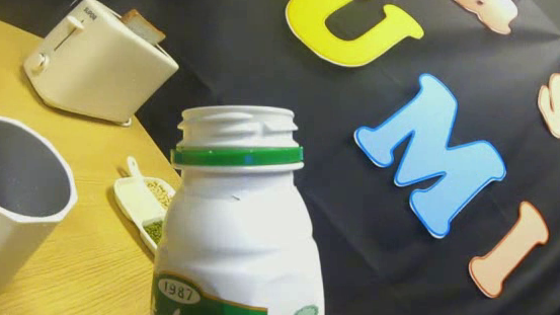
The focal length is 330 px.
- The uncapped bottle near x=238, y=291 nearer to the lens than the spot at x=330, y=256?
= yep
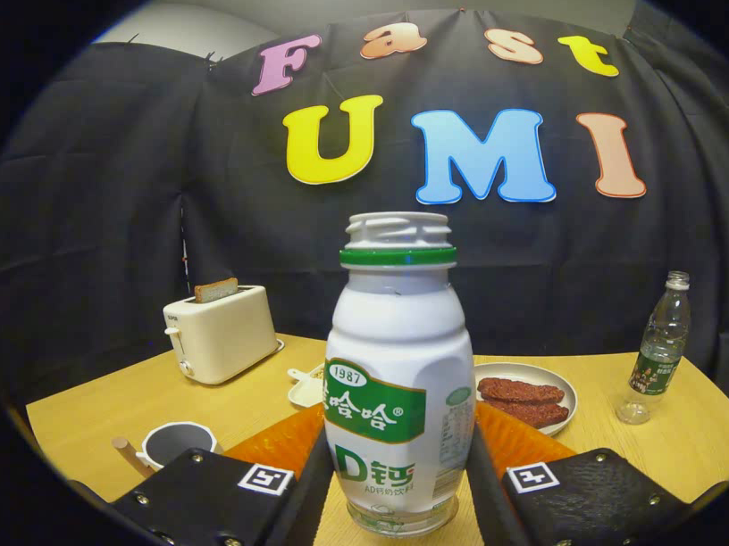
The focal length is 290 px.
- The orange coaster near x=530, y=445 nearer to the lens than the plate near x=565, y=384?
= yep
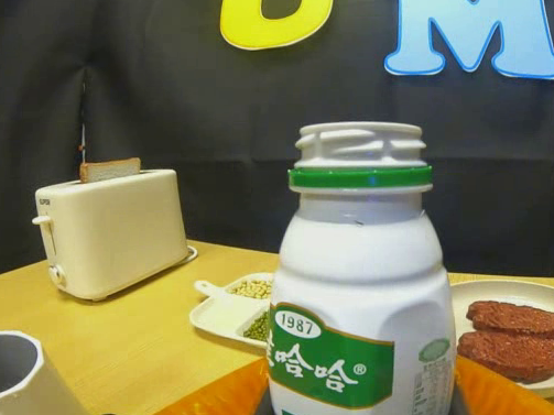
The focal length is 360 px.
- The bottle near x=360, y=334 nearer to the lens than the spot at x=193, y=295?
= yep
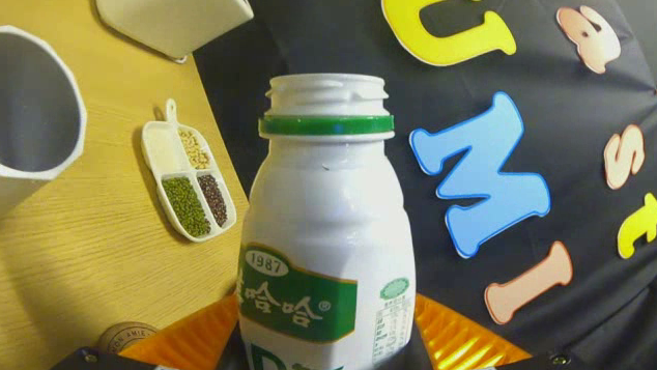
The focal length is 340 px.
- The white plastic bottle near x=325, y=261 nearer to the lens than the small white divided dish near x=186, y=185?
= yep
